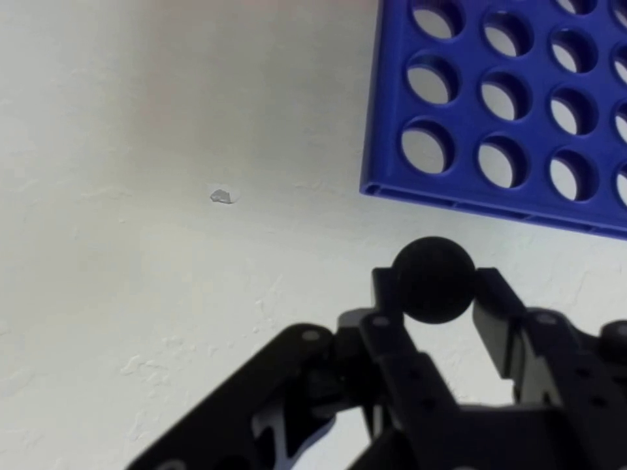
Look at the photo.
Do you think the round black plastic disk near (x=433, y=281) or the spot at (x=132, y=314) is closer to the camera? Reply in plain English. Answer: I'd say the round black plastic disk near (x=433, y=281).
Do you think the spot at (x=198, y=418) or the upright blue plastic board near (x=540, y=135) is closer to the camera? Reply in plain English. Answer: I'd say the spot at (x=198, y=418).
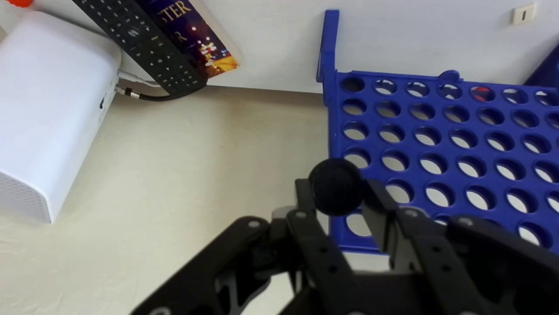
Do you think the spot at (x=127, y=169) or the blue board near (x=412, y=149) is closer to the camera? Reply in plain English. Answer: I'd say the blue board near (x=412, y=149).
